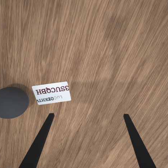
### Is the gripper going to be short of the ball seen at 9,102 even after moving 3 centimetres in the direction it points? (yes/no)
yes

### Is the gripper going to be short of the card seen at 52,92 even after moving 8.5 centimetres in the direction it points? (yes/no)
yes

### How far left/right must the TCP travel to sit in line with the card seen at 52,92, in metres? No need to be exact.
left by 0.10 metres

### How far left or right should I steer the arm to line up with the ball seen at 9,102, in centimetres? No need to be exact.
left by 15 centimetres

